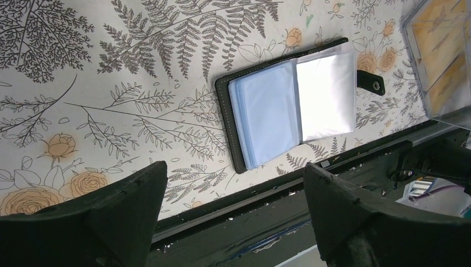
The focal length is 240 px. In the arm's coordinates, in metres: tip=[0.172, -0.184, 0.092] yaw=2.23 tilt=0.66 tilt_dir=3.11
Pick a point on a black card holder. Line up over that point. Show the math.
Black card holder: at (370, 82)
Going straight down, the gripper lands at: (193, 126)
Error right in the picture ≈ 0.189 m
Error up in the picture ≈ 0.031 m
Picture right, in the arm's axes = (cos(yaw), sin(yaw)) = (cos(2.23), sin(2.23)) = (-0.612, 0.790)
Picture up, in the arm's axes = (-sin(yaw), cos(yaw)) = (-0.790, -0.612)
Move = error right × picture right + error up × picture up = 0.189 × (-0.612, 0.790) + 0.031 × (-0.790, -0.612) = (-0.140, 0.130) m
Target = tip + move = (0.172, -0.184) + (-0.140, 0.130) = (0.032, -0.054) m
Distance to move = √((-0.140)² + 0.130²) = 0.191 m
Lined up already (within 0.02 m)? 0.191 ≥ 0.02, so no
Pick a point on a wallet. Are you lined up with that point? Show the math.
Wallet: at (286, 98)
Going straight down, the gripper lands at: (193, 126)
Error right in the picture ≈ 0.094 m
Error up in the picture ≈ 0.018 m
Picture right, in the arm's axes = (cos(yaw), sin(yaw)) = (cos(2.23), sin(2.23)) = (-0.612, 0.790)
Picture up, in the arm's axes = (-sin(yaw), cos(yaw)) = (-0.790, -0.612)
Move = error right × picture right + error up × picture up = 0.094 × (-0.612, 0.790) + 0.018 × (-0.790, -0.612) = (-0.072, 0.063) m
Target = tip + move = (0.172, -0.184) + (-0.072, 0.063) = (0.100, -0.121) m
Distance to move = √((-0.072)² + 0.063²) = 0.096 m
Lined up (within 0.02 m)? 0.096 ≥ 0.02, so no
